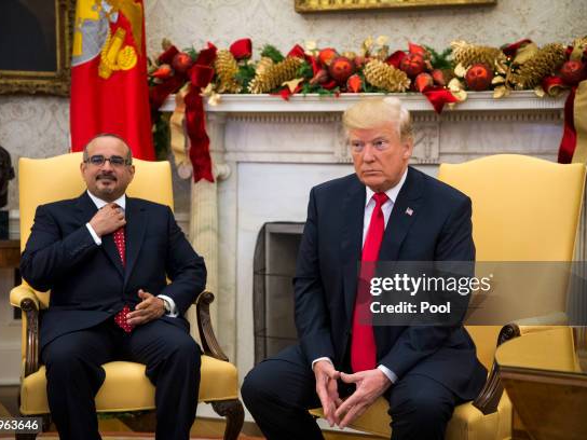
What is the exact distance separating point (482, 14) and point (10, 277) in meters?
3.02

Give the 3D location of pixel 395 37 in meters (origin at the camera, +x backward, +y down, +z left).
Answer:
(-4.58, -0.98, -0.54)

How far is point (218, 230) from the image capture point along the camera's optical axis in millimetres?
4690

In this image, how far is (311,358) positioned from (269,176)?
2.04 metres

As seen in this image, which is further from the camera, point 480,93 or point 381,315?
point 480,93

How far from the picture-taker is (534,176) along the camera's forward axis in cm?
334

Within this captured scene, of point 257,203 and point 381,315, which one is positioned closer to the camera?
point 381,315

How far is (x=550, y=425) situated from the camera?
1.87m

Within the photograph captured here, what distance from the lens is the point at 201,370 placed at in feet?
10.5

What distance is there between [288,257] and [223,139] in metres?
0.73

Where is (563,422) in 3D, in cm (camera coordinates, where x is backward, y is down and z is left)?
(-184, 44, -58)

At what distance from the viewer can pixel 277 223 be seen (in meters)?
4.59

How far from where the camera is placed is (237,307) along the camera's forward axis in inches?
186

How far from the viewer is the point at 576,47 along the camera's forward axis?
12.5 ft

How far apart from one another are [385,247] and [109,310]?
46.0 inches

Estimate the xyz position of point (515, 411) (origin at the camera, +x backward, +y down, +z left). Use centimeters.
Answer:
(-198, 44, -51)

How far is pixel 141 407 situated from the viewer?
3.09m

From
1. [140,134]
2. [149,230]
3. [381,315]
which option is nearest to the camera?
[381,315]

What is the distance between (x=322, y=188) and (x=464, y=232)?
515mm

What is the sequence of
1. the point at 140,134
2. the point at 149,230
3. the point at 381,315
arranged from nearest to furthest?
the point at 381,315 < the point at 149,230 < the point at 140,134

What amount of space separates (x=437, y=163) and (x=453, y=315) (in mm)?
1696

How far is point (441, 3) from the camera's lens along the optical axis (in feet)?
14.5
